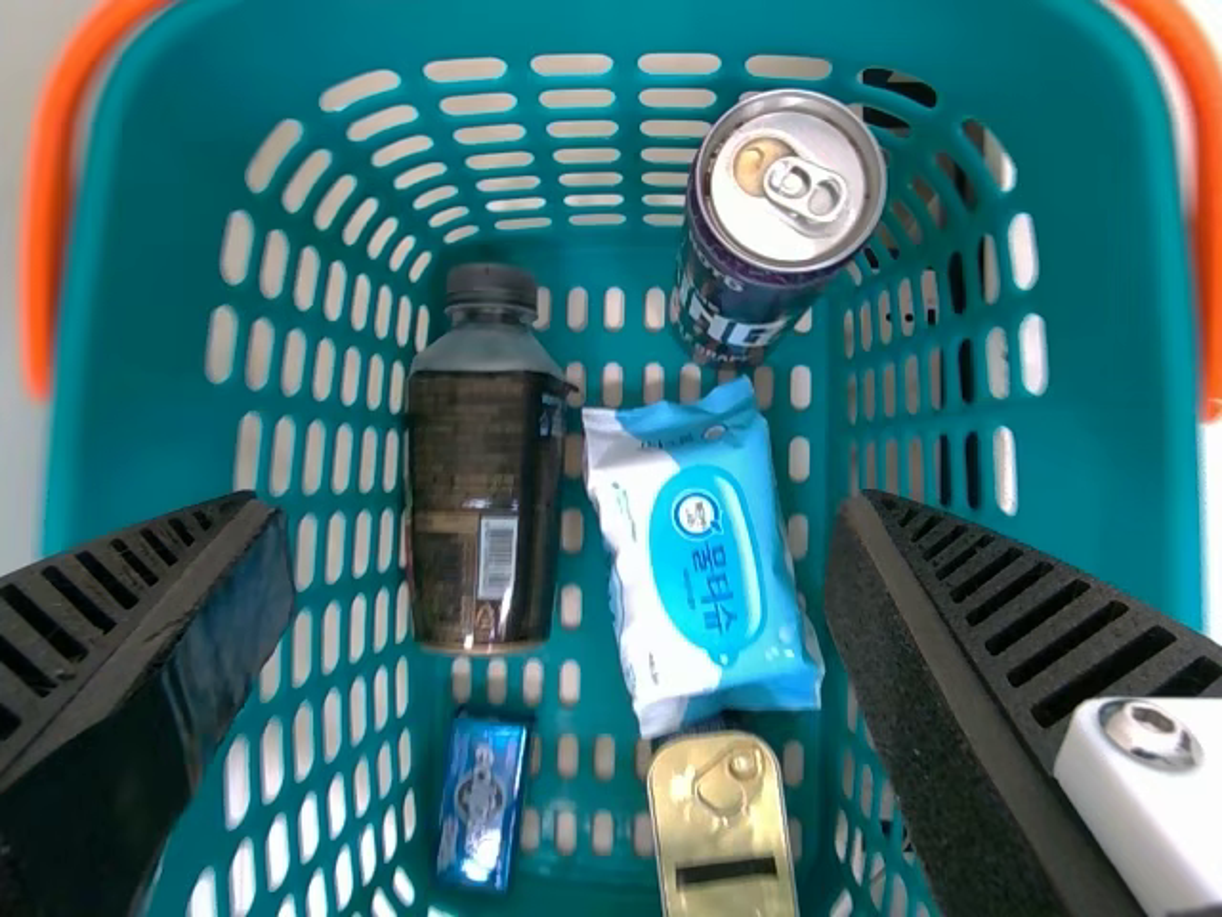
To swap the white-blue wipes pack at x=709, y=564 and the small blue pack at x=482, y=801, which way should someone at the camera slide the small blue pack at x=482, y=801, left or right?
Right

Explaining to a person looking back at the camera: is the can at x=774, y=232 on their right or left relative to the small blue pack at x=482, y=801?
Left

Sweeping upward from the bottom border of the picture, would the white-blue wipes pack at x=709, y=564 be reached before the small blue pack at x=482, y=801?
No

Calling sorted(objects, key=lambda o: o.y) on pixel coordinates with y pointing down, which is last, the small blue pack at x=482, y=801 or the dark bottle at x=478, y=478?
The small blue pack

Tap the dark bottle at x=478, y=478 on its side farthest from the white-blue wipes pack at x=709, y=564. Does it scoot right or left as the camera sees it?
Right

If a laser dot intended for the can at x=774, y=232 fell on the dark bottle at x=478, y=478, would the dot be off to the left or right of where it should be?
Left

